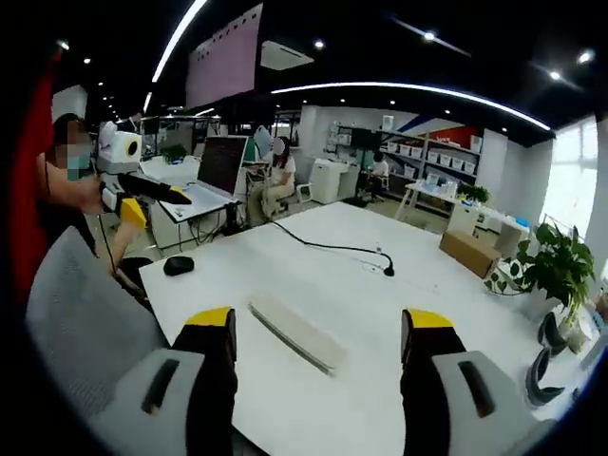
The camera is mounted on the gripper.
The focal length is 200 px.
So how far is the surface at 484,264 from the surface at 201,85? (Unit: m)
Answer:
1.42 meters
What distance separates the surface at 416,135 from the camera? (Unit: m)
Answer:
5.17 meters
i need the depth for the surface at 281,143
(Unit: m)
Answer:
2.41 meters
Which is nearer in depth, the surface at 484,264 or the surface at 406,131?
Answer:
The surface at 484,264
